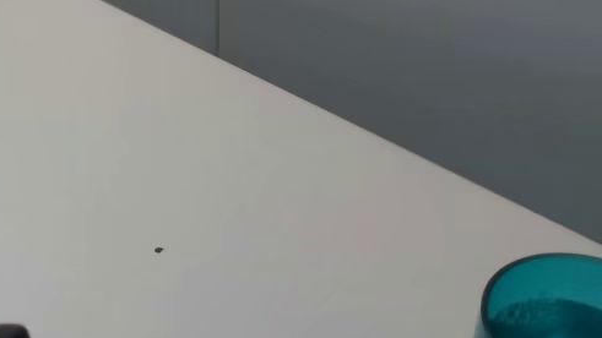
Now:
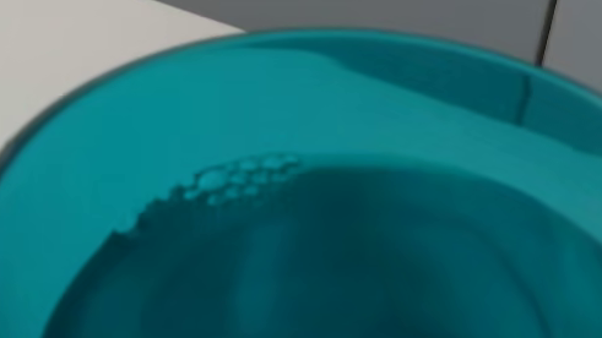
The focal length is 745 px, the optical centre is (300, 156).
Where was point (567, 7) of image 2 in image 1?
out of view
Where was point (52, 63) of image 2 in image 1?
[304, 166]
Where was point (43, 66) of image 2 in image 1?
[299, 169]
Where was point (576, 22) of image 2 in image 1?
out of view
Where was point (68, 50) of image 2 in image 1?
[313, 158]
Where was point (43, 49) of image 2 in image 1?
[297, 156]
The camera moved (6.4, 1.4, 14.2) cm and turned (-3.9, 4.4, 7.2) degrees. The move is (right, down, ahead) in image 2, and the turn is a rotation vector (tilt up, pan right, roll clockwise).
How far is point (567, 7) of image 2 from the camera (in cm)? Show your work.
In image 1: out of view, so can't triangulate
Estimated depth ≈ 38.1 cm
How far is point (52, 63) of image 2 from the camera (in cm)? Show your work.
In image 1: (304, 166)
Lens distortion: small
Corrected for the turn = (304, 166) rotated by (3.9, -4.4, -7.2) degrees = (245, 118)
Disparity in x = 245 - 52 = 193 px
Pixels from centre = 245 - 300 = -55 px
Depth = (focal length * move right - pixels from centre * move ahead) / disparity = (745 * 6.4 - (-55) * 14.2) / 193 = (4768 - (-781)) / 193 = 5549 / 193 = 28.8 cm
